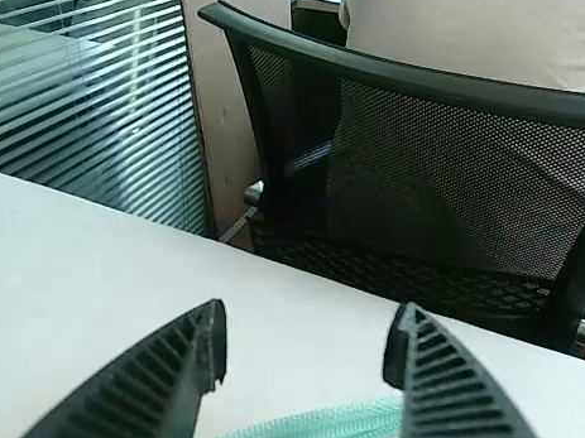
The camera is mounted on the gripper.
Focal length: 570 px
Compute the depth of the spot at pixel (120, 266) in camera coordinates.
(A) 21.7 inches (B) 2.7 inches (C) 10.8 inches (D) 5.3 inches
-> A
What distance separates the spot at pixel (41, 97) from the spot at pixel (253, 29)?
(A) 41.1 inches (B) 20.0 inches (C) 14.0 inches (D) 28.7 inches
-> B
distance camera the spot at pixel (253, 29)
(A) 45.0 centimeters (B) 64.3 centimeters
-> B
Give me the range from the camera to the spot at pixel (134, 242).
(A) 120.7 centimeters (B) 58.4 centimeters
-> B
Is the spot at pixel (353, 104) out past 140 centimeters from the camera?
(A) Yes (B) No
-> B
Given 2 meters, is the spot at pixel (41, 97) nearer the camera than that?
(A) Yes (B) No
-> A
